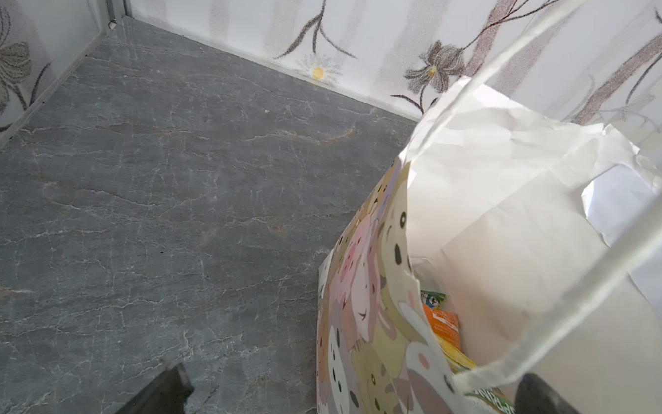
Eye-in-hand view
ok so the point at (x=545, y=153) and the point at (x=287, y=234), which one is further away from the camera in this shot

The point at (x=287, y=234).

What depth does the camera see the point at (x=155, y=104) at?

17 inches.

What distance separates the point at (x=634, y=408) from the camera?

7 inches.

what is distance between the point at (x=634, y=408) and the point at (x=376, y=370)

7 inches.

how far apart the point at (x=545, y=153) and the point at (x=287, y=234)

11 inches.

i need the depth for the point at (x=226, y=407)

11 inches.

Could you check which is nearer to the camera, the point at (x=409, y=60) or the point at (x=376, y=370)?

The point at (x=376, y=370).

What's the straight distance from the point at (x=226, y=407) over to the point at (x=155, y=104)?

13 inches.

